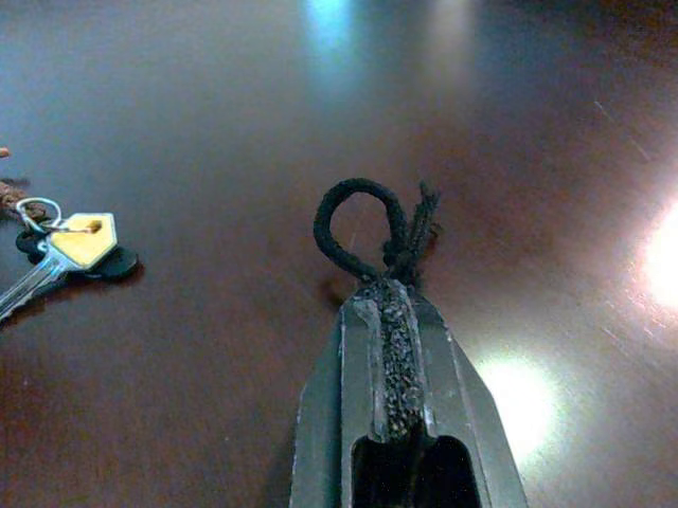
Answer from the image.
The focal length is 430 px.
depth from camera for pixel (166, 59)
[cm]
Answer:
It's roughly 24.7 cm from the lens.
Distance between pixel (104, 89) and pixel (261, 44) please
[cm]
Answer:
Approximately 9.1 cm.
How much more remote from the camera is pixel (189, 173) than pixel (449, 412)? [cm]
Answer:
Pixel (189, 173) is 10.4 cm farther back.
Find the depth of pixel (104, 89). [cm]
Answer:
22.4 cm.
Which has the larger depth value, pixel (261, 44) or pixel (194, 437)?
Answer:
Pixel (261, 44) is further away.
